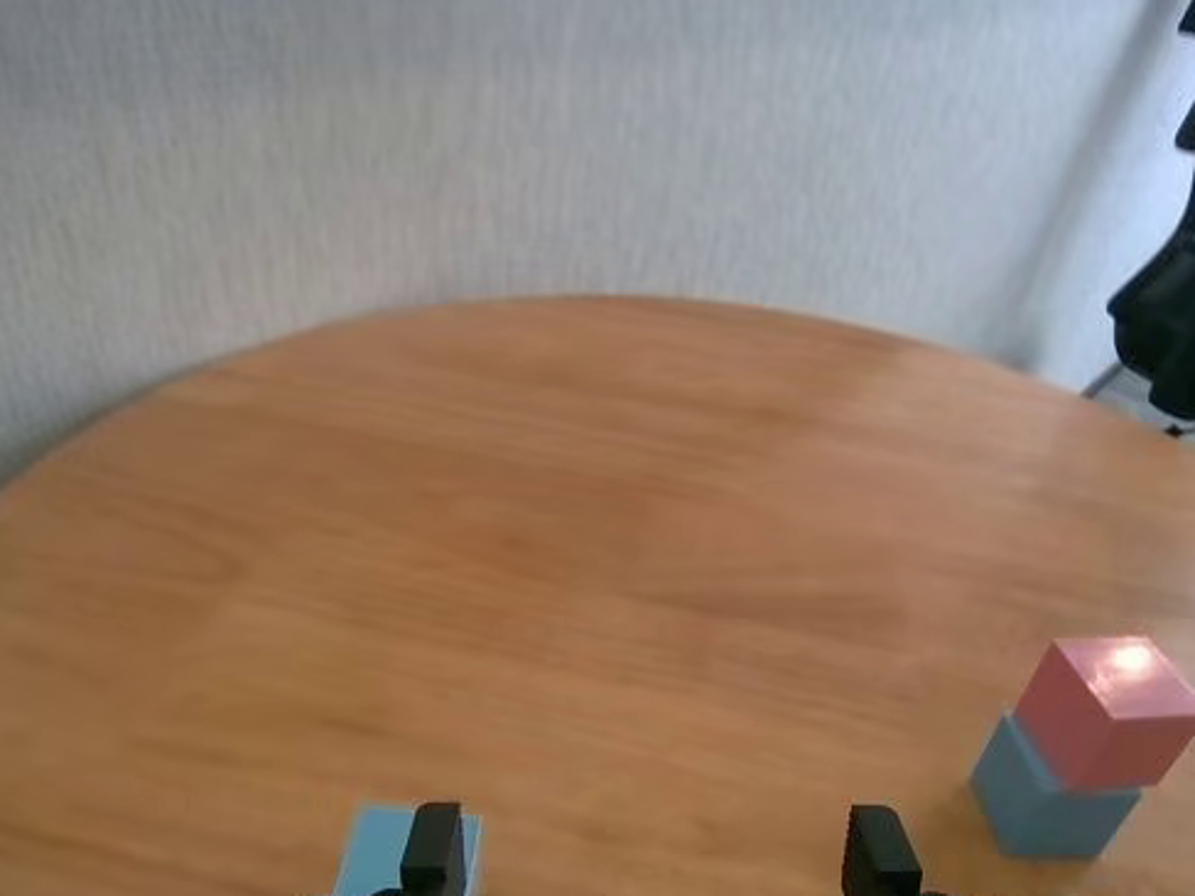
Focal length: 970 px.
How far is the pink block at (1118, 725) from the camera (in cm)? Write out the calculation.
Real size ≈ 4.2 cm
Edge pixels: (1047, 654), (1163, 770)
Size in the image = sqrt((1163 - 1047)^2 + (770 - 654)^2) = 164 px
Depth = focal length * real size / size in the image = 970 * 4.2 / 164 = 24.8 cm
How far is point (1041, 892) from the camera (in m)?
0.270
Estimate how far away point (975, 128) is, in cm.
107.2
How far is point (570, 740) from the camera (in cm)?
30.0
